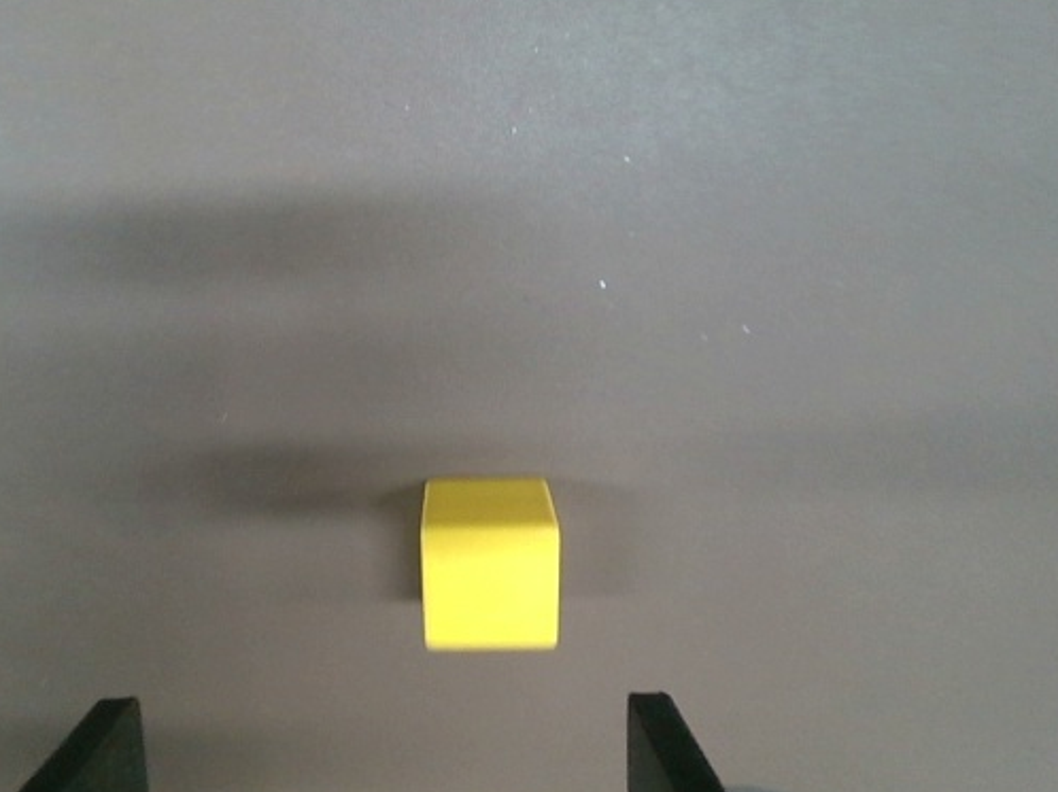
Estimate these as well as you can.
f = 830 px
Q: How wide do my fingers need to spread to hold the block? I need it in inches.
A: 1.9 inches.
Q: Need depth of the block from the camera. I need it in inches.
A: 11.8 inches.
